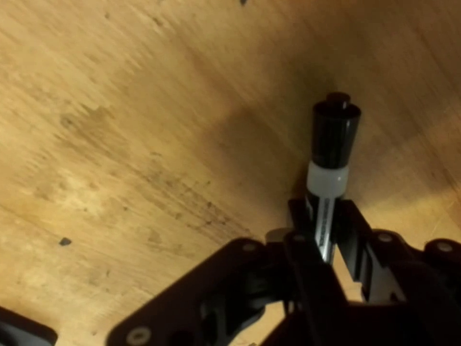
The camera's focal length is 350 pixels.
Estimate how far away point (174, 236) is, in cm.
18.1
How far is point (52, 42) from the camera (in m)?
0.126
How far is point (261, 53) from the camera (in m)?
0.133
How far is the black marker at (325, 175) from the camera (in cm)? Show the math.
True span: about 1.7 cm
Opposite edges: (308, 172), (347, 180)
Apparent span = sqrt((347 - 308)^2 + (180 - 172)^2) = 40 px
Depth = focal length * true span / apparent span = 350 * 1.7 / 40 = 14.9 cm
